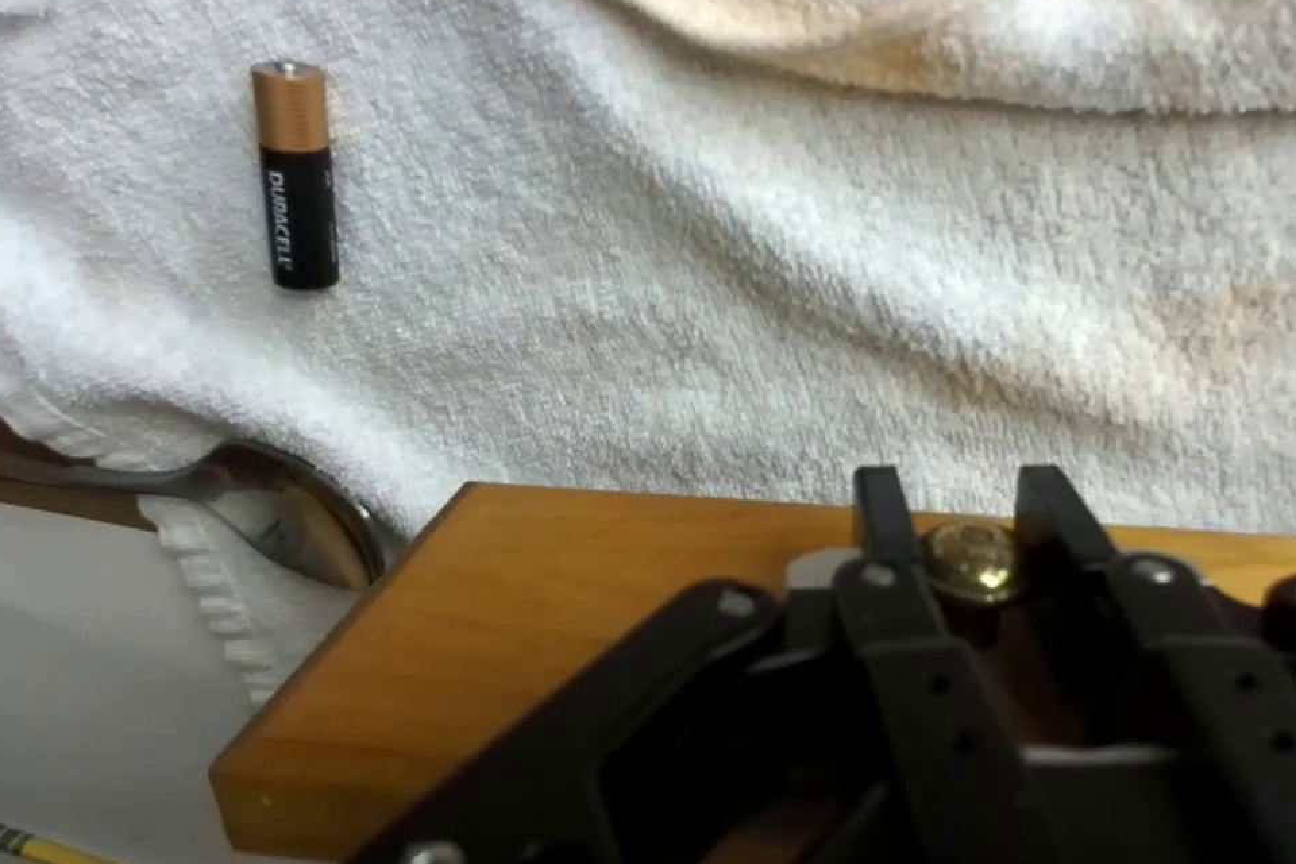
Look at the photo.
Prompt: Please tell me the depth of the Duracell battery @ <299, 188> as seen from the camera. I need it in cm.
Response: 21.7 centimetres.

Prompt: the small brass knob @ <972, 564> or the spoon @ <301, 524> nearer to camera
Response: The small brass knob.

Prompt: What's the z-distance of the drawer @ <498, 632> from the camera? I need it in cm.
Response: 15.9 centimetres.

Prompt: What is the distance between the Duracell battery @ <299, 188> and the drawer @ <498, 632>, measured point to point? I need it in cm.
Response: 11.9 centimetres.

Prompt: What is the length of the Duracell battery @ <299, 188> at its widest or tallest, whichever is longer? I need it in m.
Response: 0.051 metres.

